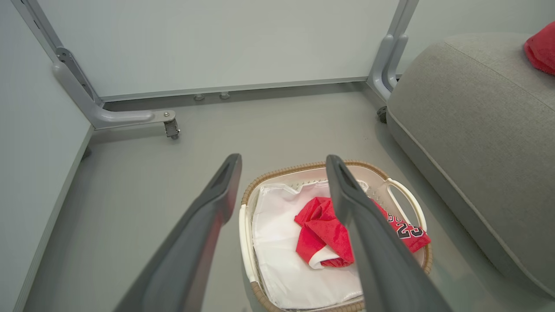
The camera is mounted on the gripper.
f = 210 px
Prompt: depth from camera for the basket at column 303, row 166
Report lengths in cm. Tell me briefly.
Response: About 41.4 cm from the camera.

Prompt: Tell me which of the surface at column 323, row 15 and the surface at column 484, row 217 is more distant from the lens. Answer in a sentence.
Response: The surface at column 323, row 15 is further.

Prompt: Can you tell how far the jersey at column 321, row 230 is from the camera, in cm? Tell me briefly.
Response: Roughly 37.3 cm from the viewpoint.

